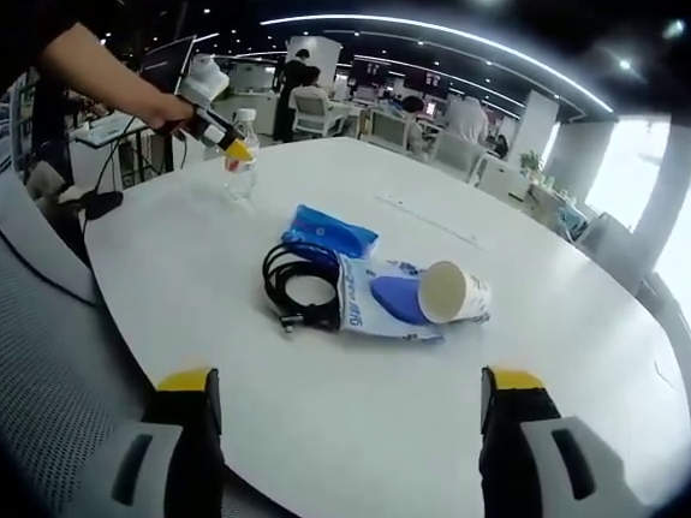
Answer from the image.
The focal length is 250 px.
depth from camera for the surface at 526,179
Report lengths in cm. 249.9 cm
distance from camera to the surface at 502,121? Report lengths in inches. 161.3 in
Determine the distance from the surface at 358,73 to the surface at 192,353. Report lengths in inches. 154.9 in
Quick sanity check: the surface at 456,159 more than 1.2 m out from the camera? Yes
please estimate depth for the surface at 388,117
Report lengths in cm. 218.7 cm
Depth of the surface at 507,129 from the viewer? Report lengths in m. 4.107 m
